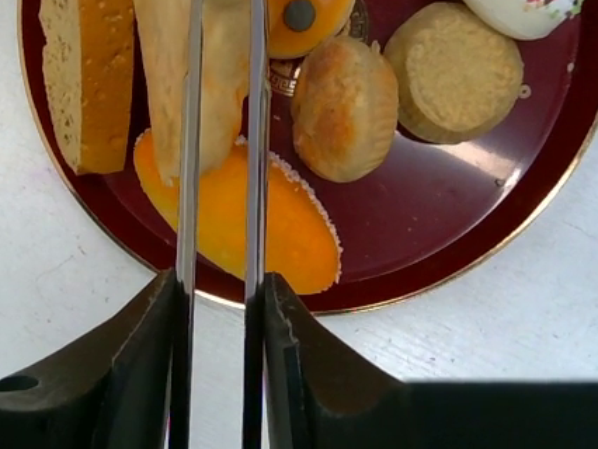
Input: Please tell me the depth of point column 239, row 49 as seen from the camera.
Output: Around 7.5 inches.
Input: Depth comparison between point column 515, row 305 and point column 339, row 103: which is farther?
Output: Point column 515, row 305.
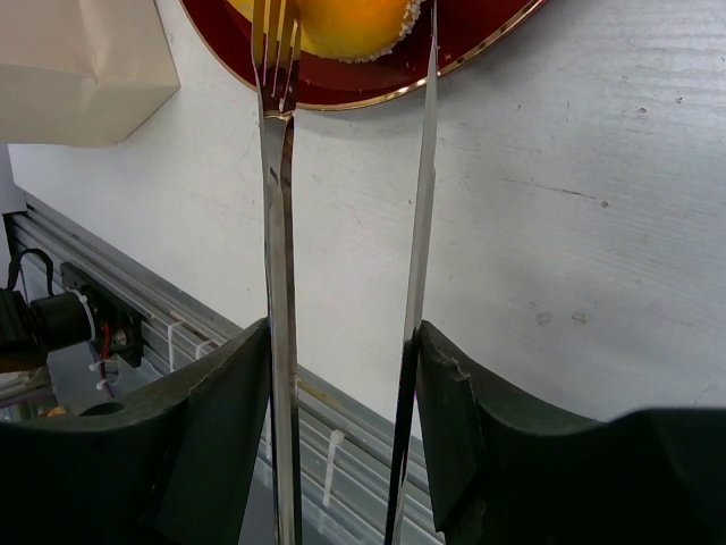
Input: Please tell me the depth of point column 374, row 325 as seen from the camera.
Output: Around 10.4 inches.
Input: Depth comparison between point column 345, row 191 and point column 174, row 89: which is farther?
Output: Point column 174, row 89.
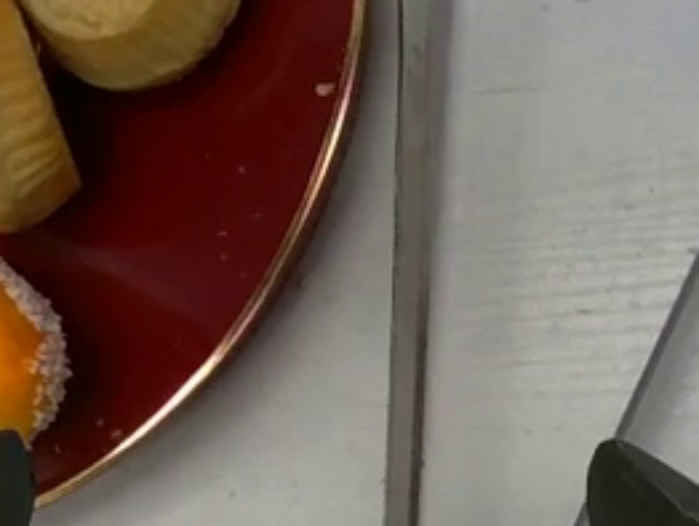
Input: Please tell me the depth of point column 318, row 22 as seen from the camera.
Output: Around 11.4 inches.
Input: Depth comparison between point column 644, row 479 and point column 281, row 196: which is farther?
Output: Point column 281, row 196.
